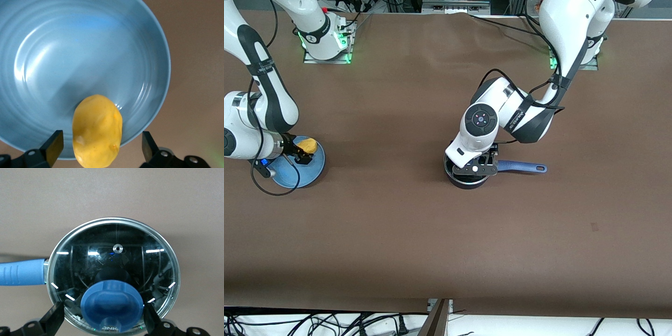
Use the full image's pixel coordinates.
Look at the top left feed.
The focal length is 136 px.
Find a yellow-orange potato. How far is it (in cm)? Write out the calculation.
Pixel: (98, 131)
Edge pixels: (72, 131), (122, 131)
Span in pixels = 122 - 72 = 50 px
Real span ≈ 5.1 cm
Depth = focal length · real span / span in pixels = 136 · 5.1 / 50 = 13.9 cm
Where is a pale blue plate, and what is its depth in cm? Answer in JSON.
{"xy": [150, 52], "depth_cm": 14.8}
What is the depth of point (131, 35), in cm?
14.2
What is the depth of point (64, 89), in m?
0.155
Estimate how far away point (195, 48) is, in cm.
17.0
